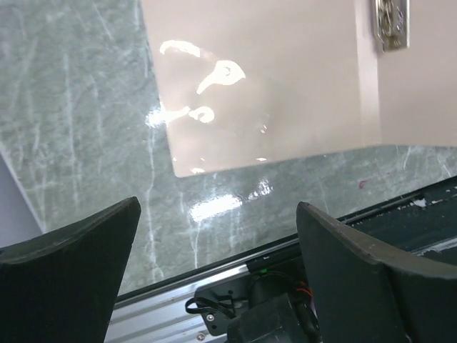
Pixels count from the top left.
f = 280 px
**Question:** How far do I need to slide sideways to line up with the metal clip? A rough figure will do.
**Answer:** Right: 19 cm.

**Question:** How far is the metal clip from me, looking through this camera? A rough figure will do.
**Answer:** Roughly 31 cm.

